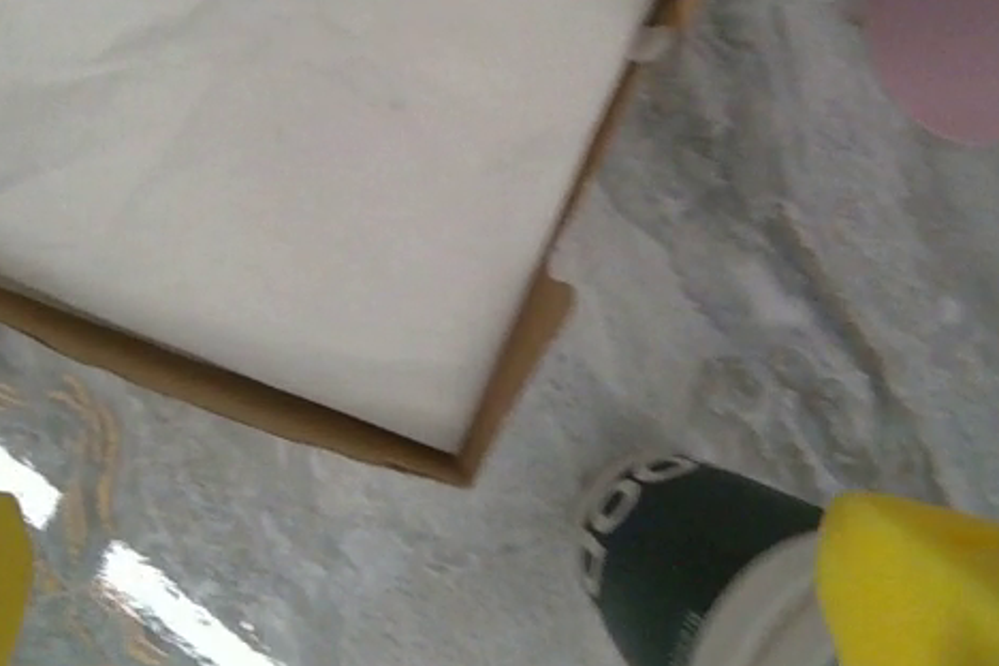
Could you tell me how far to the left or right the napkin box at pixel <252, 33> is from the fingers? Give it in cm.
4.6cm to the left.

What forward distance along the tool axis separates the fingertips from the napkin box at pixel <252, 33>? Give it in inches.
Approximately 6.2in.

